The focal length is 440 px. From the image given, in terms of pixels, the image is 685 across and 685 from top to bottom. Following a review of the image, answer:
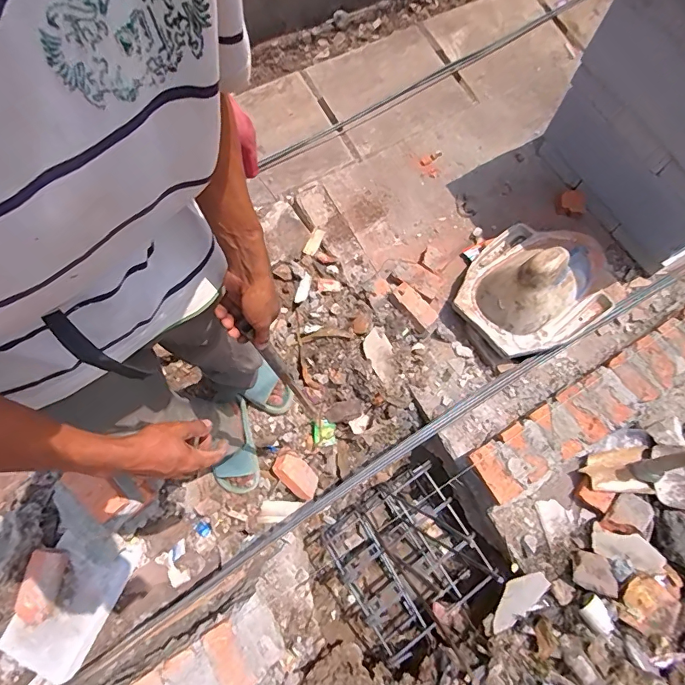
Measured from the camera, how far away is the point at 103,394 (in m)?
0.65

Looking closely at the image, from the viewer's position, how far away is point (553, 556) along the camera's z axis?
3.916ft

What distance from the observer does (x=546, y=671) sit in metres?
1.07

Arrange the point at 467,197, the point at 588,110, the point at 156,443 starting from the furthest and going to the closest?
the point at 467,197 > the point at 588,110 > the point at 156,443

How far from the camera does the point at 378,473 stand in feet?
4.81

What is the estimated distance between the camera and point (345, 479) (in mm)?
1415

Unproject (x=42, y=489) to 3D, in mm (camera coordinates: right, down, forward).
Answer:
(-844, 414, 1231)

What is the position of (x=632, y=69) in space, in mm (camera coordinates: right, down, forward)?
(763, -718, 1149)

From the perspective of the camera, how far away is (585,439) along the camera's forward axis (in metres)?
1.24

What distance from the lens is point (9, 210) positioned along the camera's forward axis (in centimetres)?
23.8

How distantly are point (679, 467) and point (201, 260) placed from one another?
1.36 metres

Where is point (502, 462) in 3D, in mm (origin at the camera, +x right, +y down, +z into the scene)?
(442, 333, 1210)

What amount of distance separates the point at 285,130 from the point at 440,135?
64.0 cm

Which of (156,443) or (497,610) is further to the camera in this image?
(497,610)

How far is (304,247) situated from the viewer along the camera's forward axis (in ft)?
4.95

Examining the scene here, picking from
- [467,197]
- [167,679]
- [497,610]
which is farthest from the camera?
[467,197]

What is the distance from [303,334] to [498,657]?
99.1 centimetres

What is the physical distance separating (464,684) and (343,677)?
307 millimetres

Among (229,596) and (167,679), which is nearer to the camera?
(167,679)

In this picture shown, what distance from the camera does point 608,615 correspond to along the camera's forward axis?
3.593 feet

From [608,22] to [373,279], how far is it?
929 mm

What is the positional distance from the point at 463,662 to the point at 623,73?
1.63 m

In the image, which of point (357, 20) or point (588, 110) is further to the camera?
point (357, 20)
